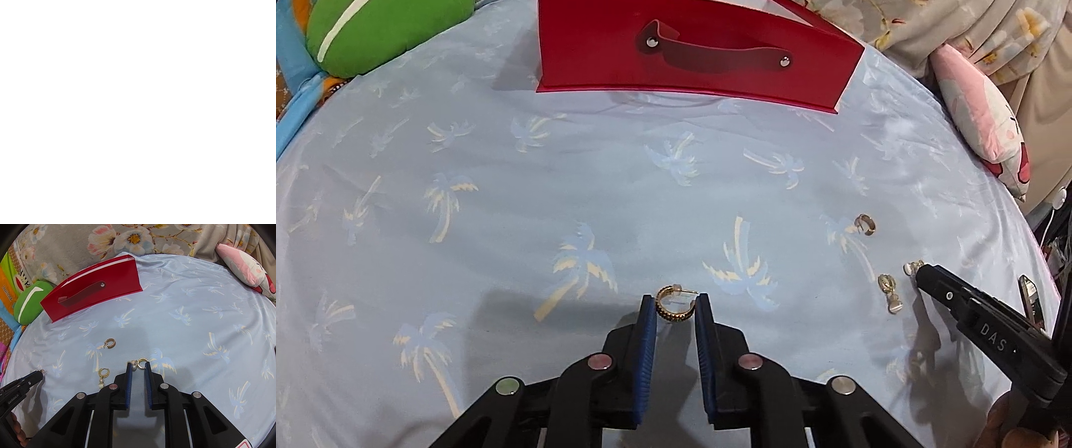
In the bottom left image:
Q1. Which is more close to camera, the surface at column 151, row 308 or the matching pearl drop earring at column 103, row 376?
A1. the matching pearl drop earring at column 103, row 376

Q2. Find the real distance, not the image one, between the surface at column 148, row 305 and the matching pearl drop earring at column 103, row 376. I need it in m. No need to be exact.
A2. about 0.16 m

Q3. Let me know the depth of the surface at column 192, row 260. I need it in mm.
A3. about 387 mm

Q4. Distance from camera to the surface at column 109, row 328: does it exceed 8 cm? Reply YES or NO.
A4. YES

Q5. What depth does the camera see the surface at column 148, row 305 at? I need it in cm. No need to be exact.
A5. about 22 cm

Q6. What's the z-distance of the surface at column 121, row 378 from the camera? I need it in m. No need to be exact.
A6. about 0.09 m

